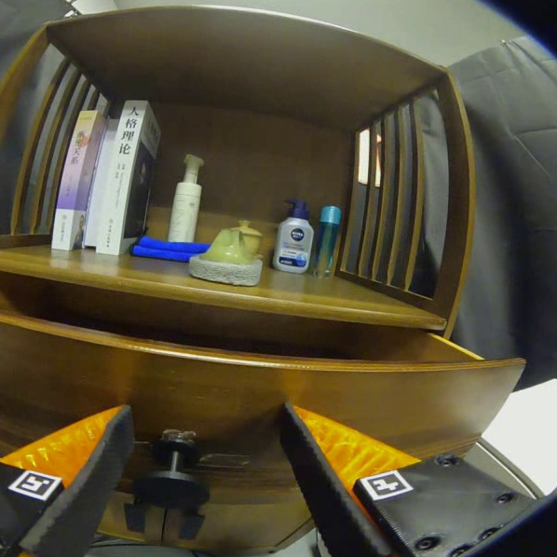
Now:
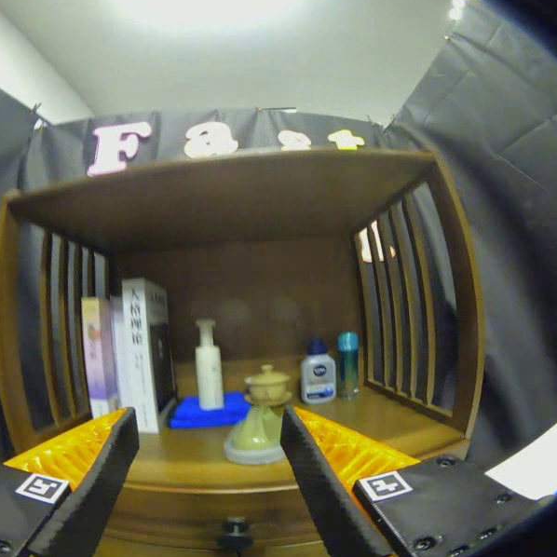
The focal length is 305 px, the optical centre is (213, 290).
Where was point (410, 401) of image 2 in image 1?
[384, 287]
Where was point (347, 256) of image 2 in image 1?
[345, 150]
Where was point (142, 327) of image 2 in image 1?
[133, 141]
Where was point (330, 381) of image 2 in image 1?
[305, 250]
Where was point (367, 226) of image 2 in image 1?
[371, 126]
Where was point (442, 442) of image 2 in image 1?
[419, 320]
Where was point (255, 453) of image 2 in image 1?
[225, 265]
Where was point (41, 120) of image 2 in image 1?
[73, 11]
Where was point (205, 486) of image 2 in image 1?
[158, 284]
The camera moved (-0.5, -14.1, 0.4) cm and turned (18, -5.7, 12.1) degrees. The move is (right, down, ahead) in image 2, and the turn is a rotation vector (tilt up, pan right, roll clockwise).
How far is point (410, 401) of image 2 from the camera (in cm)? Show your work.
Match in image 1: (384, 287)
Lens distortion: too large to triangulate
Depth ≈ 36.3 cm
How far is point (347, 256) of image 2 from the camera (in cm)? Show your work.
Match in image 1: (345, 150)
Lens distortion: too large to triangulate
Depth ≈ 61.1 cm
